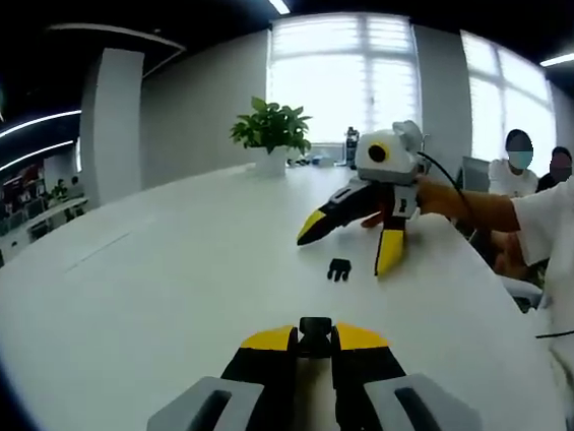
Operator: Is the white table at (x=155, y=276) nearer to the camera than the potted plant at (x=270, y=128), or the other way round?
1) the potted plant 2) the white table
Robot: 2) the white table
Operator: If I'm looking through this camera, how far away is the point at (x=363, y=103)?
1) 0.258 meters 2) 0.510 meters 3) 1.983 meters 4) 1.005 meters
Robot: 3) 1.983 meters
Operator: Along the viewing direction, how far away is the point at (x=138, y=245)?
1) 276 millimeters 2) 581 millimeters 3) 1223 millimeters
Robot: 1) 276 millimeters
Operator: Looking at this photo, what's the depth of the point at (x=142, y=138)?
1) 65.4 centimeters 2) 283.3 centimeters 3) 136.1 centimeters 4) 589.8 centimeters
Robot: 2) 283.3 centimeters
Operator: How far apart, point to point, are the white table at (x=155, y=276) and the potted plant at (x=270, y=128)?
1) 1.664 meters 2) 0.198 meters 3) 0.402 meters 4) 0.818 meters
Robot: 4) 0.818 meters
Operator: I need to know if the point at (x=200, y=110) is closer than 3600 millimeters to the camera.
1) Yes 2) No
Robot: 1) Yes
